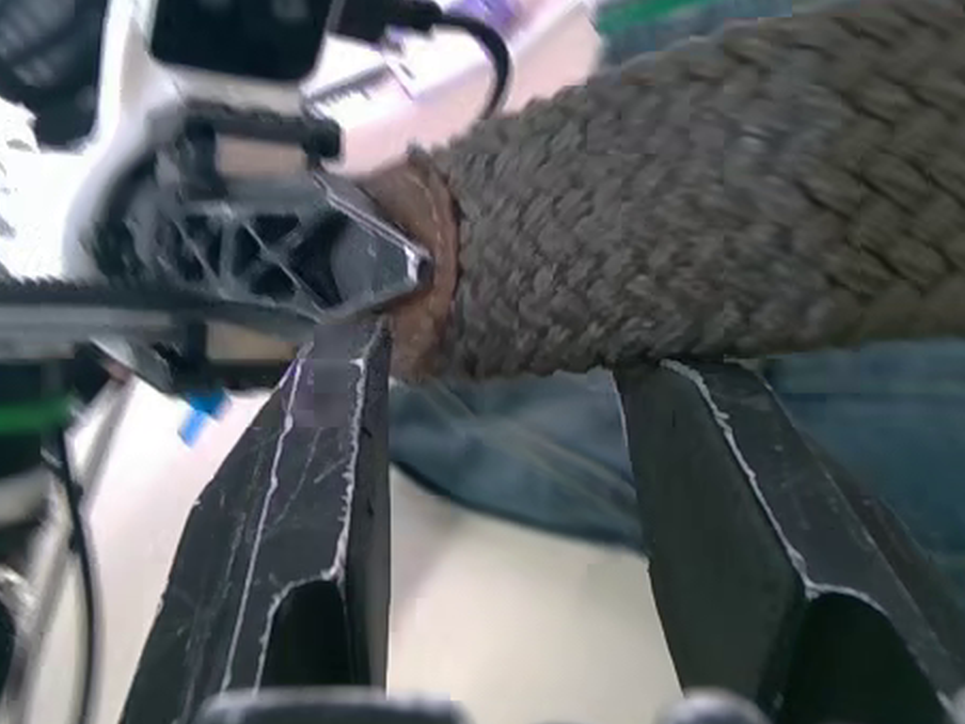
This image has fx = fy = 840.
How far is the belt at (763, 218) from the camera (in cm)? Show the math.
Real size ≈ 3.3 cm
Opposite edges: (741, 24), (779, 353)
Size in pixels = √((779 - 741)² + (353 - 24)²) = 331 px
Distance from the camera = focal length · real size / size in pixels = 840 · 3.3 / 331 = 8.4 cm
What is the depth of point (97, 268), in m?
0.200
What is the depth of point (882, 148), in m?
0.076
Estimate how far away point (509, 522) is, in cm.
32.0
